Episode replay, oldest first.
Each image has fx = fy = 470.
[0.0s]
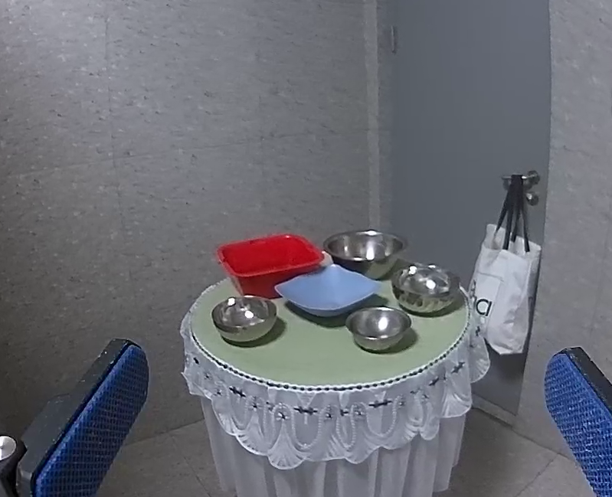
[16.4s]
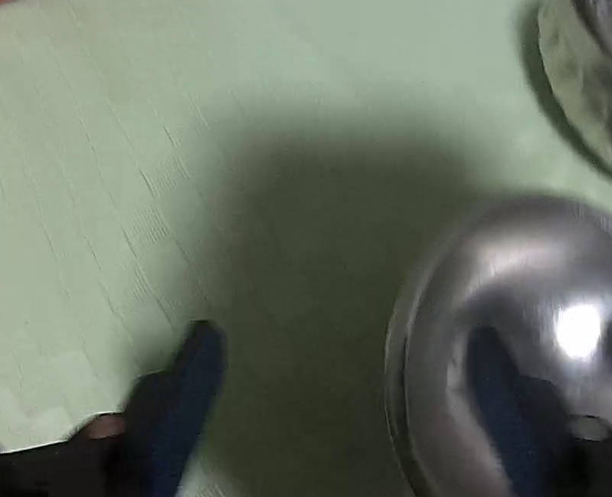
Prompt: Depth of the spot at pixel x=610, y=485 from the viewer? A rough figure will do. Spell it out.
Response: Six centimetres.

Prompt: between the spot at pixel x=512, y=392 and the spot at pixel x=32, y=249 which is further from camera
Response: The spot at pixel x=32, y=249.

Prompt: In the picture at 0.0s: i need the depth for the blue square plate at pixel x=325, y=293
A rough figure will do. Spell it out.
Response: One hundred centimetres.

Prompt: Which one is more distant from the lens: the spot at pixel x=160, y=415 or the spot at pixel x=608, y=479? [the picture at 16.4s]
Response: The spot at pixel x=160, y=415.

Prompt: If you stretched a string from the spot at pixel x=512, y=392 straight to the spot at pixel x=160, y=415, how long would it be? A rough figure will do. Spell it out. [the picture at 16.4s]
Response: Seven centimetres.

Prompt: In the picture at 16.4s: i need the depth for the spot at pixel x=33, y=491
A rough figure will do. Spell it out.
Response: Seven centimetres.

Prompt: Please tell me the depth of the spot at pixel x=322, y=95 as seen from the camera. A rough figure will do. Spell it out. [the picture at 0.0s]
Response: Two hundred centimetres.

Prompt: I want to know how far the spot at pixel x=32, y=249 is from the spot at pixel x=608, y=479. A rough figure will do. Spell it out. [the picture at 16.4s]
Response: Nineteen centimetres.

